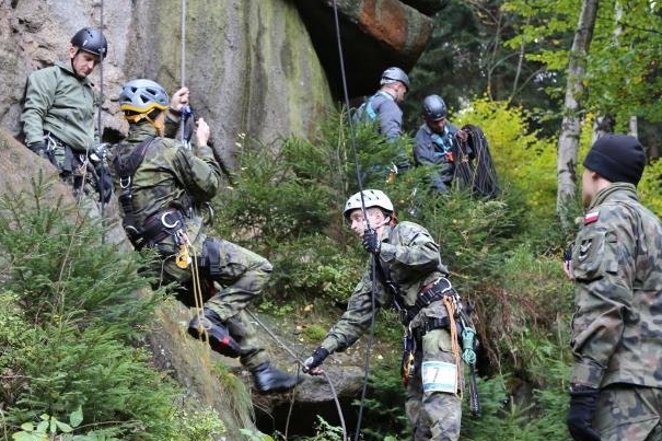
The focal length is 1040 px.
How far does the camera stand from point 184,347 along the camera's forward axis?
7875mm

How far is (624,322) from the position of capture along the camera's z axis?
5.64 meters

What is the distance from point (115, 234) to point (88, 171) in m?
0.79

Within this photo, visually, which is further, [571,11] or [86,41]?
[571,11]

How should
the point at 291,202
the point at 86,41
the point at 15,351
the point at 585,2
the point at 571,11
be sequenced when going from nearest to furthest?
the point at 15,351 < the point at 86,41 < the point at 291,202 < the point at 585,2 < the point at 571,11

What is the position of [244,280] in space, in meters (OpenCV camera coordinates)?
(-0.76, 0.53, 9.11)

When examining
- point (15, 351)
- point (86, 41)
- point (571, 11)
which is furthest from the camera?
point (571, 11)

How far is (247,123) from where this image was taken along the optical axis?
15.0m

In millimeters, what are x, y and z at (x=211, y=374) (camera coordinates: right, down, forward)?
(-947, 1225, 8224)

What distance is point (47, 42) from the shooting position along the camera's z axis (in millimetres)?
11640

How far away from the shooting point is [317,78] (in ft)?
54.4

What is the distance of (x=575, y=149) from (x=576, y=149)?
0.03 m

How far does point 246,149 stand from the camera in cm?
1368

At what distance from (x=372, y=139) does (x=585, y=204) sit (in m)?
6.51

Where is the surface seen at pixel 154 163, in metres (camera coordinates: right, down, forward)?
(-1.53, -0.49, 9.02)

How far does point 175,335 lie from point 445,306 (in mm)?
2189

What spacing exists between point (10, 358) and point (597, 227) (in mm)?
3483

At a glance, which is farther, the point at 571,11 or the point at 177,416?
the point at 571,11

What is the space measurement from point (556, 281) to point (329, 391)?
12.4ft

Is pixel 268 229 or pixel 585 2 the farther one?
pixel 585 2

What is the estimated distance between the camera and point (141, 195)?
903 centimetres

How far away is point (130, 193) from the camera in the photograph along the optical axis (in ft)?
29.7

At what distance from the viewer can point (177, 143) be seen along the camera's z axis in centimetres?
918
